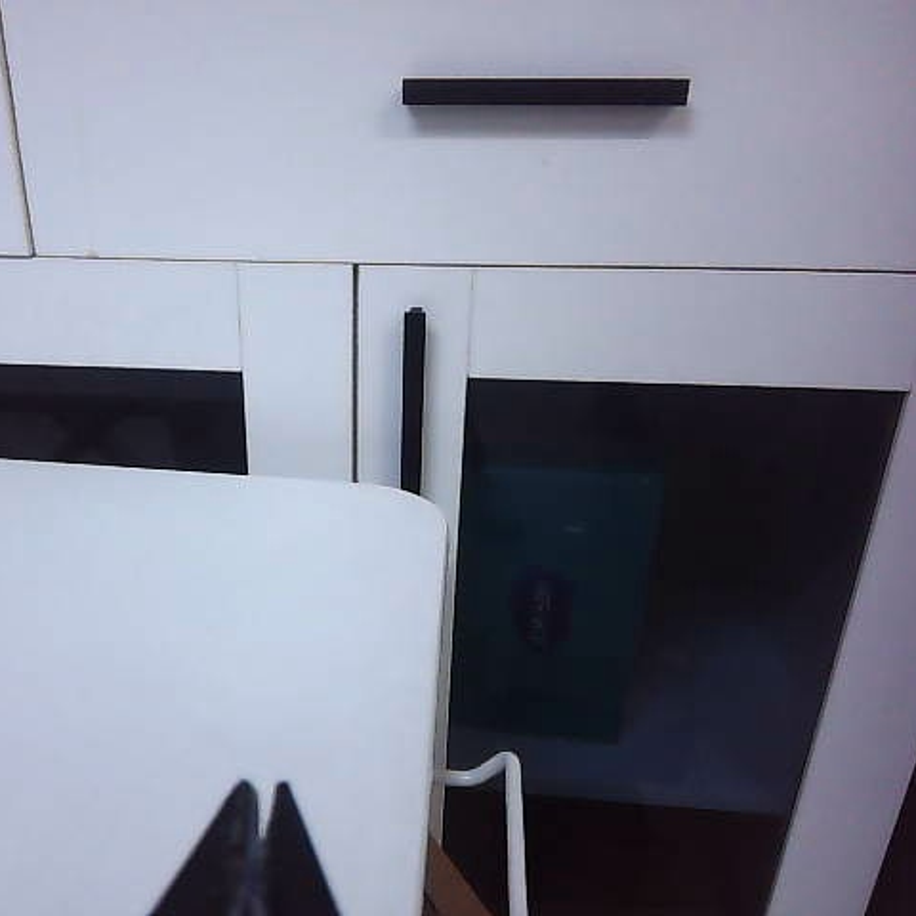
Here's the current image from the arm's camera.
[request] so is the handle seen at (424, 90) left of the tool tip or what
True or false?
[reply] false
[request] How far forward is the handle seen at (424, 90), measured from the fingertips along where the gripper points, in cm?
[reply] Still 44 cm.
